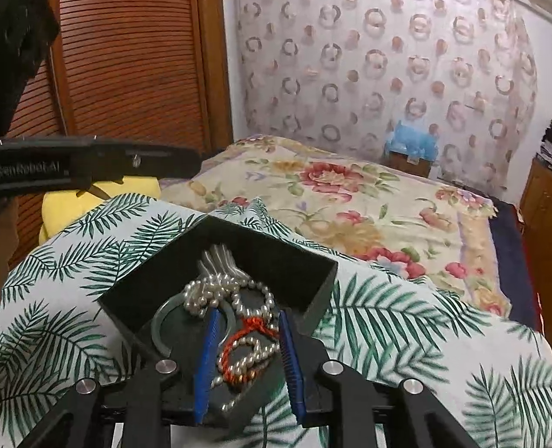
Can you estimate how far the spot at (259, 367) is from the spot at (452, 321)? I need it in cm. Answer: about 17.9 cm
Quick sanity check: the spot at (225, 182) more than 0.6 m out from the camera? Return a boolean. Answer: true
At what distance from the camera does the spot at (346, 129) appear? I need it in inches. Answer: about 74.9 in
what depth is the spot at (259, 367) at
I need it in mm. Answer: about 166 mm
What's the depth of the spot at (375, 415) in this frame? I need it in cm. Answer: about 6.0 cm
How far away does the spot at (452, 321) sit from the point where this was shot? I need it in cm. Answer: about 19.5 cm
